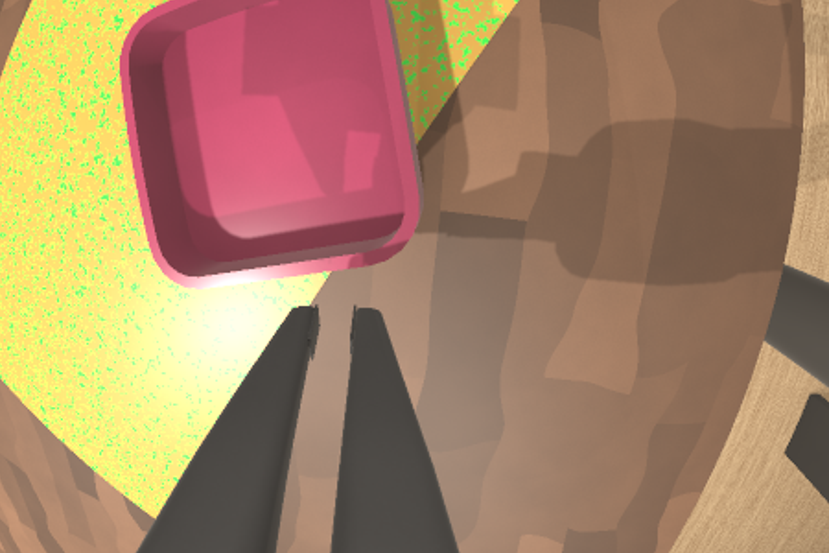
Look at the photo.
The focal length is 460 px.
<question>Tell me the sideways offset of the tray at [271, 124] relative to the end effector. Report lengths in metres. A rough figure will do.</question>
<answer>0.03 metres to the left</answer>
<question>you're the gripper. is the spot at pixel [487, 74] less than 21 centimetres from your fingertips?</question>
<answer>yes</answer>
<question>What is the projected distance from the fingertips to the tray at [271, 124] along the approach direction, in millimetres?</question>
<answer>61 millimetres</answer>
